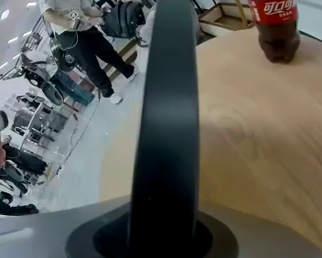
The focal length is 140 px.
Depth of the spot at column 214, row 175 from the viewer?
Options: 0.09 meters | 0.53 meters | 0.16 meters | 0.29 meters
0.16 meters
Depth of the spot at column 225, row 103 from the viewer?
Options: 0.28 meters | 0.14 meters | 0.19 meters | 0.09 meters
0.19 meters
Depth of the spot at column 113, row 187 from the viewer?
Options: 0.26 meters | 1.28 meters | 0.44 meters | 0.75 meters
0.26 meters
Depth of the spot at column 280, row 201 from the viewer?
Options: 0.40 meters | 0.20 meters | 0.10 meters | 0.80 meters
0.10 meters
